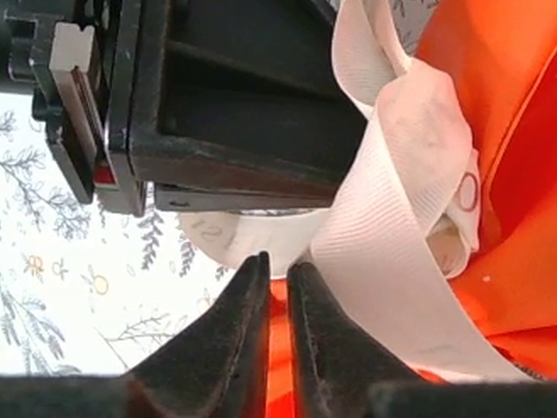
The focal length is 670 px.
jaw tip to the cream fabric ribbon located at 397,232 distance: 3.3 cm
